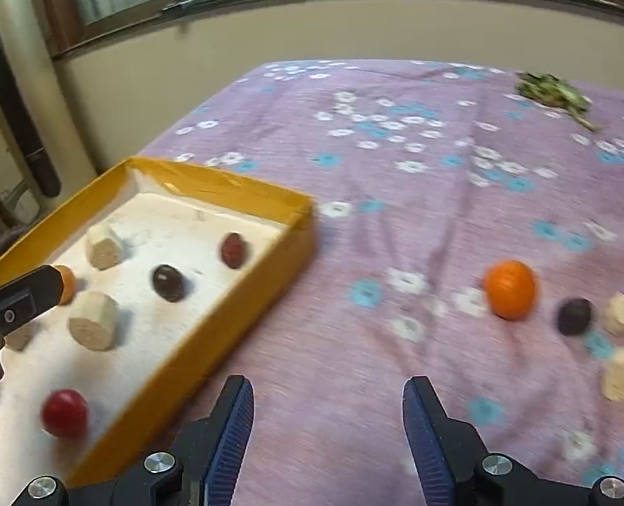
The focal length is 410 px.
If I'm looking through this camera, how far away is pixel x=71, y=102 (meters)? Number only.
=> 1.727
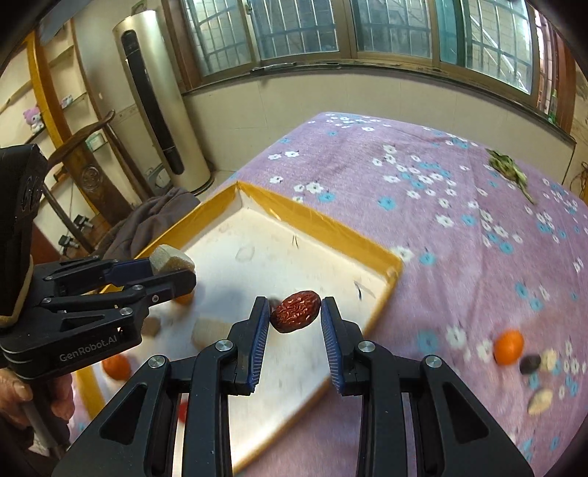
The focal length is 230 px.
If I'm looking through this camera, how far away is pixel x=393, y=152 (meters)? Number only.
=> 0.362
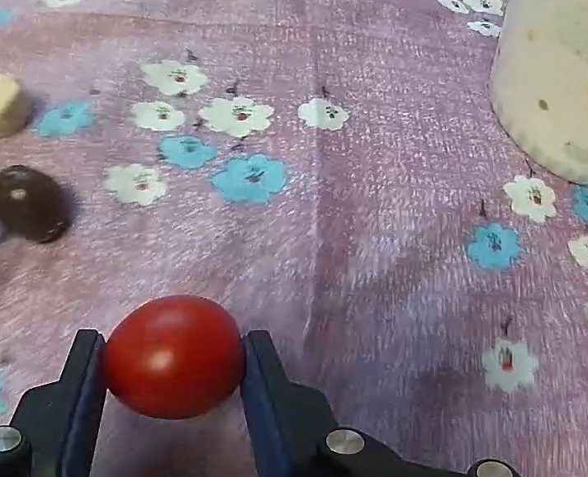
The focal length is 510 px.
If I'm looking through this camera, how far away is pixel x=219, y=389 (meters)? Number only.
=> 0.107
